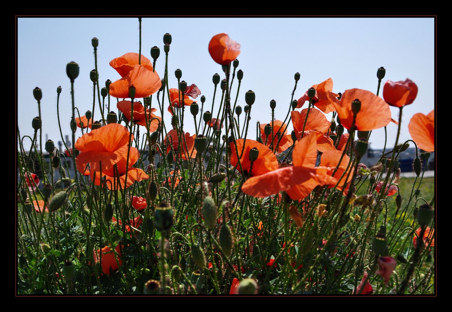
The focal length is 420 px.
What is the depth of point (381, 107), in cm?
31.2
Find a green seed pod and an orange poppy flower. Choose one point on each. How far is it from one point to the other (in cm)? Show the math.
Green seed pod: pixel (226, 239), depth ≈ 27.7 cm
Orange poppy flower: pixel (292, 174), depth ≈ 27.8 cm
Gap across the image ≈ 6.1 cm
Depth gap = 27.8 - 27.7 = 0.1 cm
Total distance = √(gap across the image² + depth gap²) = √(6.1² + 0.1²) = 6.1 cm
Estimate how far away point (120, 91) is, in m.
0.377
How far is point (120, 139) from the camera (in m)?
0.352
